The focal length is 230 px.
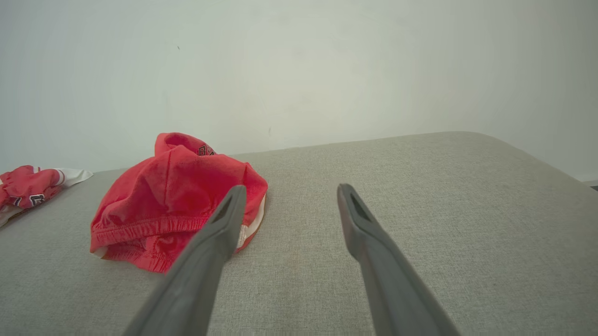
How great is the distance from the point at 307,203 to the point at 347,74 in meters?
0.421

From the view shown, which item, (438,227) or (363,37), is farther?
(363,37)

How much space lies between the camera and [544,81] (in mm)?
537

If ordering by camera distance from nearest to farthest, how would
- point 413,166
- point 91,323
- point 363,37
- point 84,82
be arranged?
1. point 91,323
2. point 413,166
3. point 363,37
4. point 84,82

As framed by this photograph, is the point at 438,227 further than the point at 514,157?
No

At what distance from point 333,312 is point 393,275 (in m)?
0.147

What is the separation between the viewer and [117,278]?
243 mm

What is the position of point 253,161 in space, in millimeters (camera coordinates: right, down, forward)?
(-92, -47, 450)

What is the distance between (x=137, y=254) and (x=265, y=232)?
13.4 centimetres

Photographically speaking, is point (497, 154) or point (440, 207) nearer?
point (440, 207)

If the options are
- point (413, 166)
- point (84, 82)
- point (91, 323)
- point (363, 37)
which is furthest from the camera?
point (84, 82)

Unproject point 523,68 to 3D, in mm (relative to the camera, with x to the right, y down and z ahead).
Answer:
(543, -284, 529)

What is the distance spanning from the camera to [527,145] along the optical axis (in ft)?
2.020

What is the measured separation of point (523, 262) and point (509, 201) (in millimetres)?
95

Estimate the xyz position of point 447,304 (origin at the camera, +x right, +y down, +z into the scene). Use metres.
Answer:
(0.120, 0.098, 0.182)

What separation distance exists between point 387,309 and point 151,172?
22.9 centimetres

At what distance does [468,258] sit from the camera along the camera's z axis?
209 millimetres

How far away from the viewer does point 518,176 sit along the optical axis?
0.304m

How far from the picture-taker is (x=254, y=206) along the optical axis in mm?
263

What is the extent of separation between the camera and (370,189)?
1.023ft

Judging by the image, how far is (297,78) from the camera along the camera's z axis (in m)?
0.585

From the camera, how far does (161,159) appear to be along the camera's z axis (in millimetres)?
217

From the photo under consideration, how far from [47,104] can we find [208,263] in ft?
3.233
